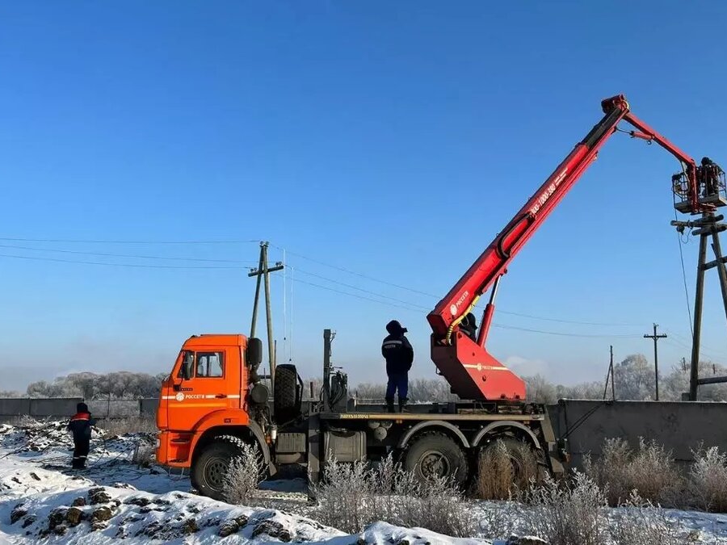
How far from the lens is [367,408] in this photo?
13.2 m

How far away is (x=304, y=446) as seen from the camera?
11.8 m

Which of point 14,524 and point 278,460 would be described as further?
point 278,460

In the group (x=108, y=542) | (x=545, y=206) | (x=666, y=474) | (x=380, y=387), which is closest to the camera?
(x=108, y=542)

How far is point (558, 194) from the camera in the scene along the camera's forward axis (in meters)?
13.8

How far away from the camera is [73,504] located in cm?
838

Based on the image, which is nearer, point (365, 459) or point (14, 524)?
point (14, 524)

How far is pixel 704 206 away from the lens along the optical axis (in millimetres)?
18617

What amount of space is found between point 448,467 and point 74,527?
19.9 ft

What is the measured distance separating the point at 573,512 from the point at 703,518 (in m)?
3.97

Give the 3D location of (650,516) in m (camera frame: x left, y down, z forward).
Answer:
(-2.74, 2.33, 6.49)

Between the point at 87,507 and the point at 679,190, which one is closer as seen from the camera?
the point at 87,507

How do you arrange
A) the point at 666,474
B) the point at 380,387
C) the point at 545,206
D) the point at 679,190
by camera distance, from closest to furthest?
the point at 666,474, the point at 545,206, the point at 679,190, the point at 380,387

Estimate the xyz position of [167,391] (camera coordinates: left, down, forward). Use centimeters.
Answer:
(339, 206, 1177)

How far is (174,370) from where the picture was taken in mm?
11898

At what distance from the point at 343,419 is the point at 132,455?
8155 millimetres

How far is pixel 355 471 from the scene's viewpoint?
8.45m

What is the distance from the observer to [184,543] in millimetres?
6983

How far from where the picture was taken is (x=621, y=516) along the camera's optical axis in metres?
6.51

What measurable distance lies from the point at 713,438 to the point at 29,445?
1896 cm

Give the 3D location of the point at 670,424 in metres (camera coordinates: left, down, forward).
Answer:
(-6.03, 2.99, 13.40)

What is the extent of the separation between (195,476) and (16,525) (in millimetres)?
3202

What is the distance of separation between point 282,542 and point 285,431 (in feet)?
17.8
